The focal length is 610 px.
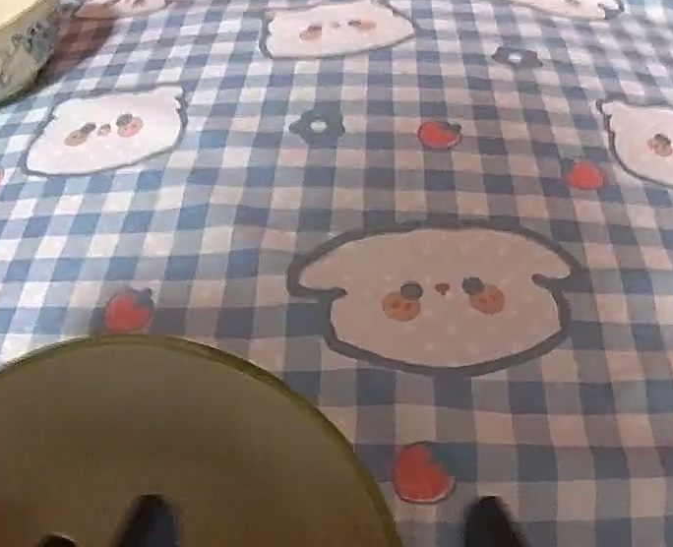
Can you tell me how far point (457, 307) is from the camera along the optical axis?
0.812ft

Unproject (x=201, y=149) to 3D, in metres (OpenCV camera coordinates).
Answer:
(-0.071, -0.068, 0.315)

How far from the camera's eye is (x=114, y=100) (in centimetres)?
35.2

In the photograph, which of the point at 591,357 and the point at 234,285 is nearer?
the point at 591,357

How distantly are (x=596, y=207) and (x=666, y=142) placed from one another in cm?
8.6

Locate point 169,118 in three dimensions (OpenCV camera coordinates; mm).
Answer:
(-95, -91, 335)

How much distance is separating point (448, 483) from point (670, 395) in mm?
102

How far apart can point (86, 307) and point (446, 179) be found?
0.180 meters

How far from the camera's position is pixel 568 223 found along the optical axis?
0.274 metres

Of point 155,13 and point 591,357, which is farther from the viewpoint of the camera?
point 155,13

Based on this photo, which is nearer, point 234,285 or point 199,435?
point 199,435

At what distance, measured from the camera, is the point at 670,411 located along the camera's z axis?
0.700 feet

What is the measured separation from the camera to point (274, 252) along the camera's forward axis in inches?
10.57

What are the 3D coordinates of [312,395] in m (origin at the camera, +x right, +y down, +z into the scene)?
(-0.009, 0.046, 0.226)

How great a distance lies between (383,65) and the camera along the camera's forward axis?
0.357m

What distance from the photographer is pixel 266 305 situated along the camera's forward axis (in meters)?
0.252

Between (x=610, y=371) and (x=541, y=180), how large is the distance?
10.8 centimetres

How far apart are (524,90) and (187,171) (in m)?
0.200

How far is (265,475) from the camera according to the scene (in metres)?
0.135

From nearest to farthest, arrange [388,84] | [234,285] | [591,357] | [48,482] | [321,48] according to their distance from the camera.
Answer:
[48,482] → [591,357] → [234,285] → [388,84] → [321,48]

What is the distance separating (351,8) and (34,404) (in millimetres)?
361

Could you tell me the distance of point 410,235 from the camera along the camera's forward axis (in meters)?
0.272

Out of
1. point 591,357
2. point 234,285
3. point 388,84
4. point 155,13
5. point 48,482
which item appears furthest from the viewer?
point 155,13
